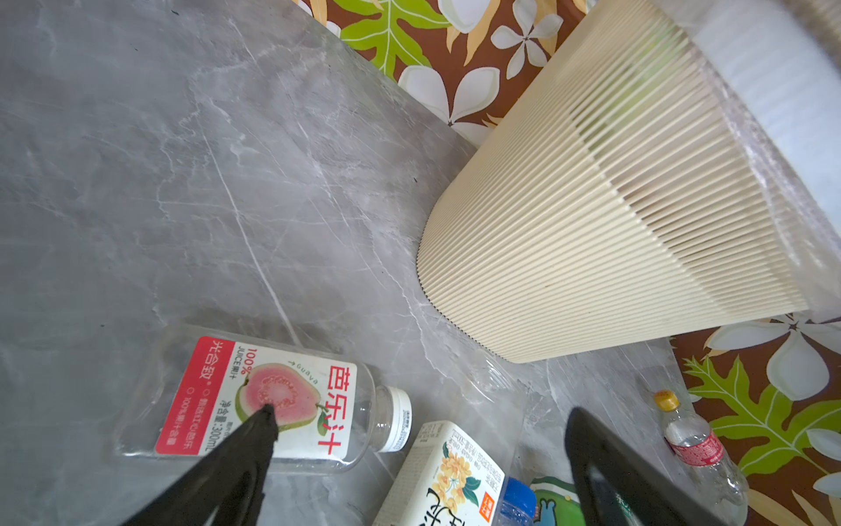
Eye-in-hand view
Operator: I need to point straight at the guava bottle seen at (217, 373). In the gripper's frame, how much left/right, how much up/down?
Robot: 10.6 centimeters to the left, 3.2 centimeters down
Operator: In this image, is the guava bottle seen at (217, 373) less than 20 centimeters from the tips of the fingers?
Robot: yes
